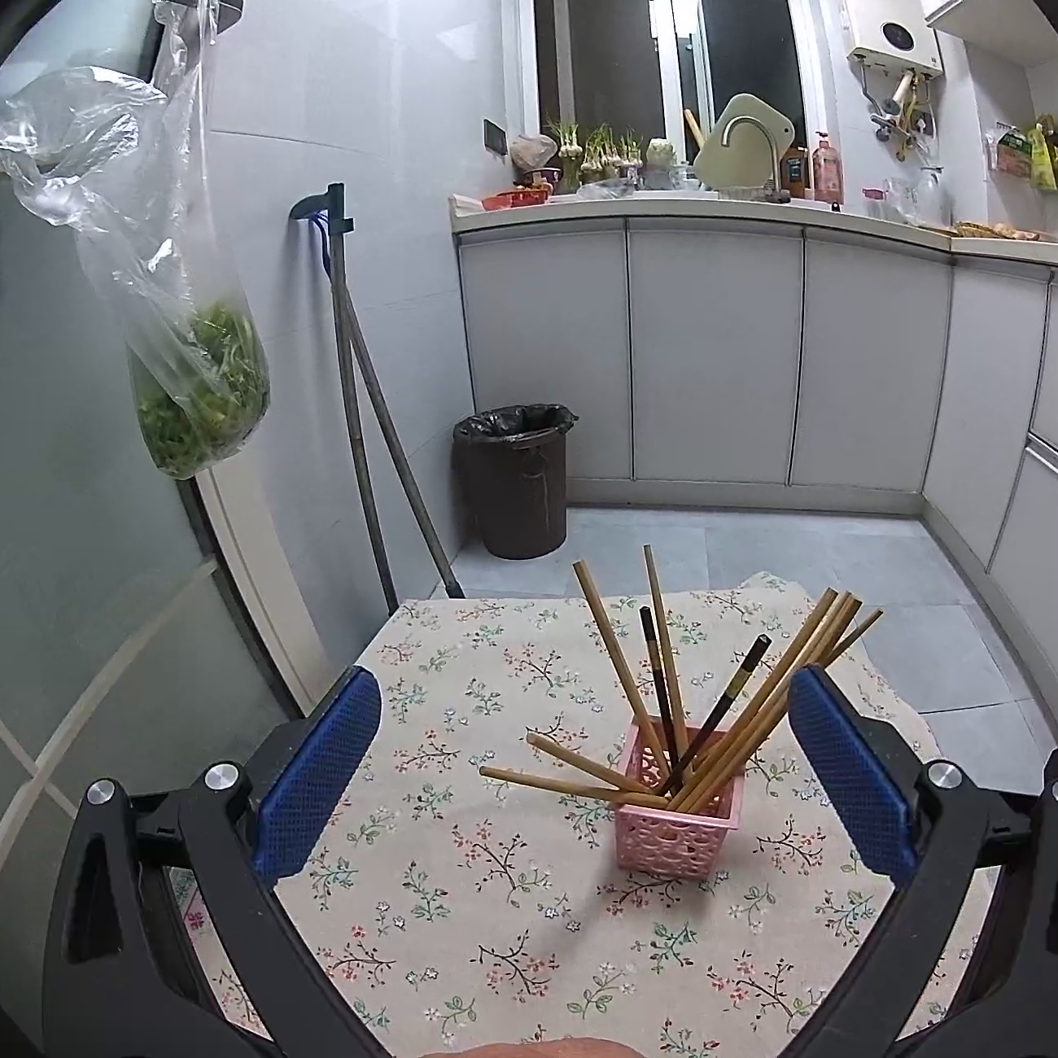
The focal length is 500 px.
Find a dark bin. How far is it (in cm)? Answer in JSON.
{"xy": [518, 481], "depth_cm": 104.9}
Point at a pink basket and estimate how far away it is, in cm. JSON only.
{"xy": [681, 823], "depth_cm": 25.5}
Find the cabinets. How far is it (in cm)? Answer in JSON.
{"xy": [710, 359], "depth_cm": 109.4}
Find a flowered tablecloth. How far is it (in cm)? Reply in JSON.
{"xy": [457, 880], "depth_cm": 29.4}
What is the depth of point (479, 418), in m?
1.16
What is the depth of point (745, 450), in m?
1.20
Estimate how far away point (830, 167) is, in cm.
118.3
